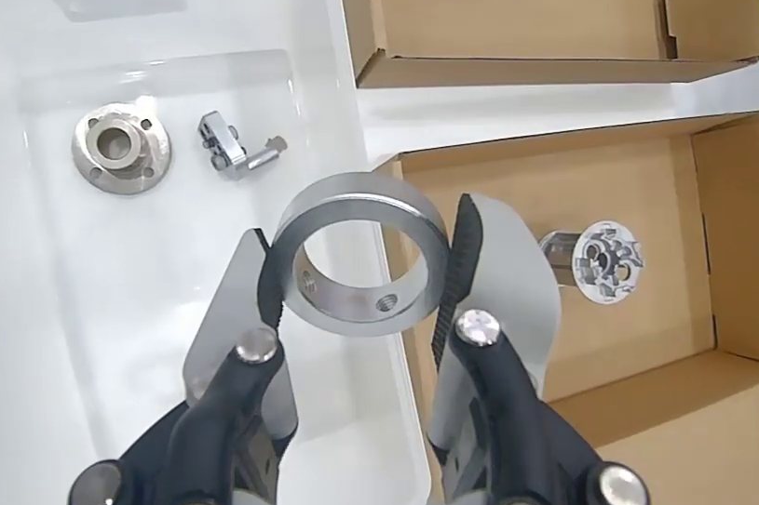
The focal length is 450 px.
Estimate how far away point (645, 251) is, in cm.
39.5
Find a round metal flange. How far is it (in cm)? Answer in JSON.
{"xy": [118, 145], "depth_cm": 27.2}
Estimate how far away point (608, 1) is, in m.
0.386
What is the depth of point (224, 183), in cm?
29.8
